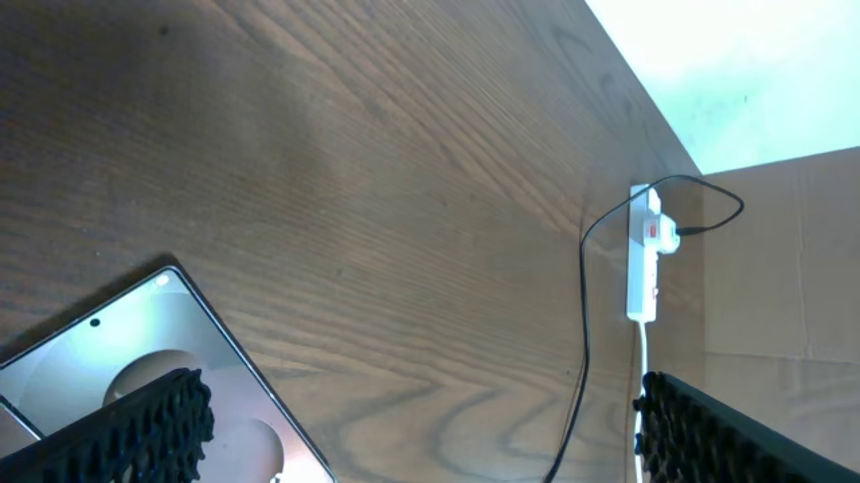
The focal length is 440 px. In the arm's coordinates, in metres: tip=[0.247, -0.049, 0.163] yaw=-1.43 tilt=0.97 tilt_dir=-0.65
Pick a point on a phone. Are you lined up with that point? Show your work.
Phone: pixel (121, 334)
Going straight down, the gripper lands at: (181, 348)
Offset right in the image ≈ -0.024 m
Offset up in the image ≈ 0.006 m
Image right, in the arm's axes = (cos(yaw), sin(yaw)) = (cos(-1.43), sin(-1.43)) = (0.140, -0.990)
Image up, in the arm's axes = (-sin(yaw), cos(yaw)) = (0.990, 0.140)
Move = offset right * image right + offset up * image up = -0.024 * (0.140, -0.990) + 0.006 * (0.990, 0.140) = (0.003, 0.025) m
Target = tip + move = (0.247, -0.049) + (0.003, 0.025) = (0.250, -0.024) m
Length of the move = sqrt(0.003^2 + 0.025^2) = 0.025 m
Lined up (within 0.02 m)? 0.025 >= 0.02, so no
